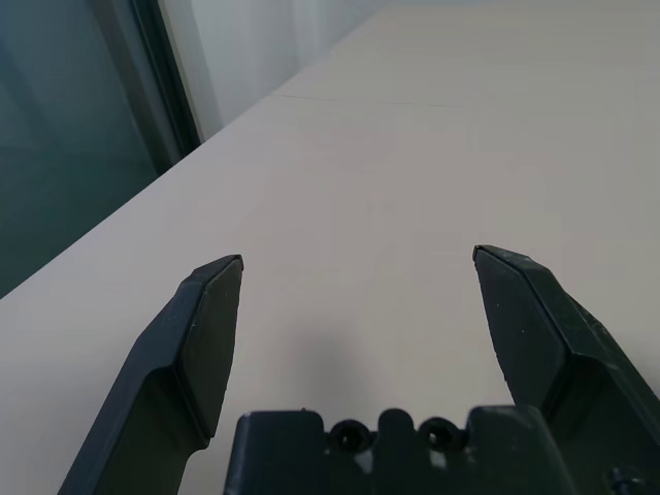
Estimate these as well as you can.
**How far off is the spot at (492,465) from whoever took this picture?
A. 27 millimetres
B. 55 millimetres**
B

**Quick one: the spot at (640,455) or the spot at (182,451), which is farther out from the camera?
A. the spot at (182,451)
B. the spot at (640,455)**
A

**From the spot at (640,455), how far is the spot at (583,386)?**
14 millimetres

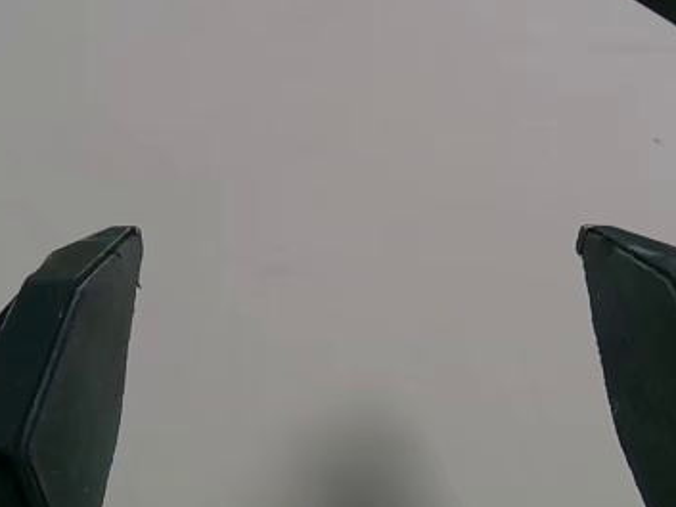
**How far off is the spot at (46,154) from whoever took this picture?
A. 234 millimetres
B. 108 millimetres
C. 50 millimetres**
A

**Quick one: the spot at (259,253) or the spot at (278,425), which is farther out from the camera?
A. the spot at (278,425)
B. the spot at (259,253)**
B

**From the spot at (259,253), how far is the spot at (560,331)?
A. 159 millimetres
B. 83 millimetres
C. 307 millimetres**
B

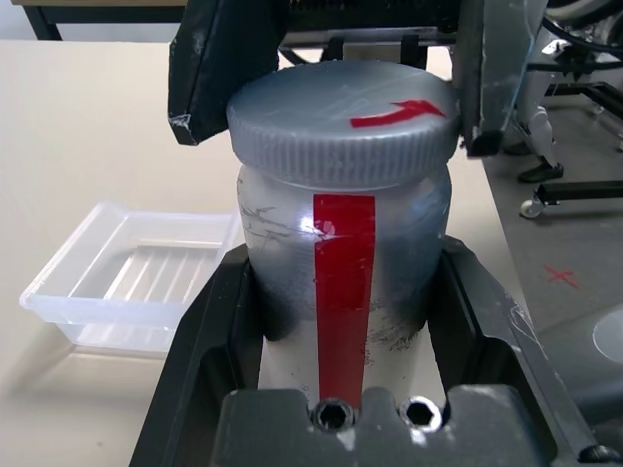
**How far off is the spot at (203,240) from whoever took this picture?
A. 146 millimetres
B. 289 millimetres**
B

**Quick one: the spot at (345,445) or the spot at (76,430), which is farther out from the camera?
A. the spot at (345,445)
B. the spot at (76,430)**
B

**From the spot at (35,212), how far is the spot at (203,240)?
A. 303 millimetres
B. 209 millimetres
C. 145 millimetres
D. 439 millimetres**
C

